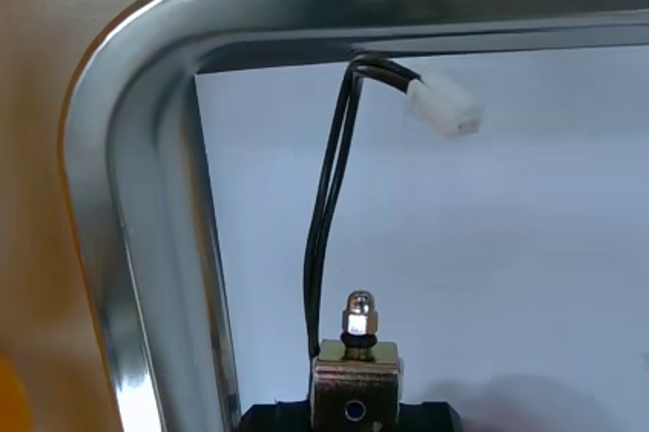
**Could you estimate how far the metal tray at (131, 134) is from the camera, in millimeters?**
126 mm

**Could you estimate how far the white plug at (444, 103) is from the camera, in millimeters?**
150 mm

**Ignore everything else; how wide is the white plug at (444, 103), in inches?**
0.5 in

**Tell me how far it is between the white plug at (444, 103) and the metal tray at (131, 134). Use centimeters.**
7.3 cm

